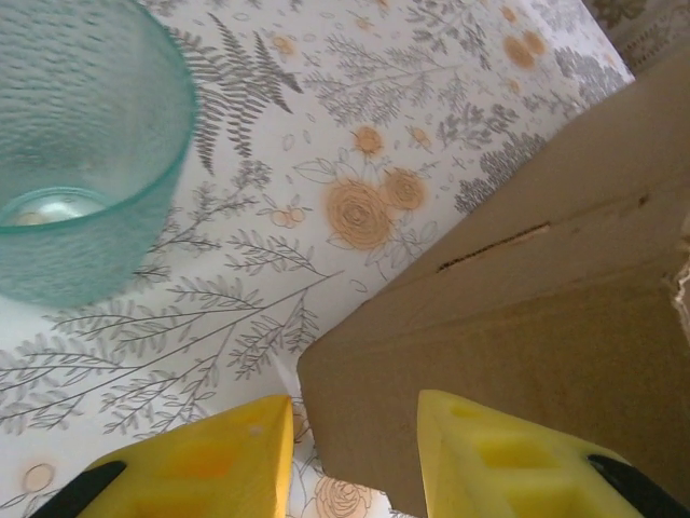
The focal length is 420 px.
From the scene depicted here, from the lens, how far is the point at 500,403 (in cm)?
10.5

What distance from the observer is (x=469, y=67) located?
0.354m

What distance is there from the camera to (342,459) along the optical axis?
170 millimetres

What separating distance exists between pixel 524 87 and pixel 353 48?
0.592 feet

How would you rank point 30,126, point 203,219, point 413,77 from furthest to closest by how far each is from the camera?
1. point 413,77
2. point 203,219
3. point 30,126

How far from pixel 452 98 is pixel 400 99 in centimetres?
5.3

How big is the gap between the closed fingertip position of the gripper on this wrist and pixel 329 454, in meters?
0.097

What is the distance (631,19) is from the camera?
1.786ft

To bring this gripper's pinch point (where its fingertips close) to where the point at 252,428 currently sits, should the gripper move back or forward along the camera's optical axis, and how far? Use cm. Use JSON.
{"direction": "back", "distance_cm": 2.0}

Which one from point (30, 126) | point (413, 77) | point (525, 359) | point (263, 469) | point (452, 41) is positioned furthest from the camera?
point (452, 41)

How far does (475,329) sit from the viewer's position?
0.109 m

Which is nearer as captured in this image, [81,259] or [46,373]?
[81,259]

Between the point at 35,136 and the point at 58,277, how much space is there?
7.3cm

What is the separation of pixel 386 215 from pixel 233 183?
0.091m

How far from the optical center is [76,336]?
0.526ft

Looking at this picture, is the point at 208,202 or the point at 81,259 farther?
the point at 208,202

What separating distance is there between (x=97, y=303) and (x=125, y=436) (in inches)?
2.08

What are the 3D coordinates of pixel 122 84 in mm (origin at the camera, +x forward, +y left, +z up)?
(131, 71, 55)

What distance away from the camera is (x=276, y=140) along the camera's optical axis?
0.778 ft

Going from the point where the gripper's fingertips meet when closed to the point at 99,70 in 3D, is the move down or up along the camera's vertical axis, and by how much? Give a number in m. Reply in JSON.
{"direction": "up", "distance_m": 0.093}

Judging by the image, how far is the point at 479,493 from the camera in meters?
0.055

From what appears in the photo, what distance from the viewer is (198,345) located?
17.9cm

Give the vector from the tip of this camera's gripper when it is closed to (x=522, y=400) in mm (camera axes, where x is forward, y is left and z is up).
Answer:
(6, -40, 1)

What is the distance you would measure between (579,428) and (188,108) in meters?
0.118

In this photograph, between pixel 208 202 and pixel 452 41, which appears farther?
pixel 452 41

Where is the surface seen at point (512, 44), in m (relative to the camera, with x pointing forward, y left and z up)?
(0.405, -0.159, 0.209)

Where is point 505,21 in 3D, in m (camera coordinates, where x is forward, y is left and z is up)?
(0.416, -0.156, 0.238)
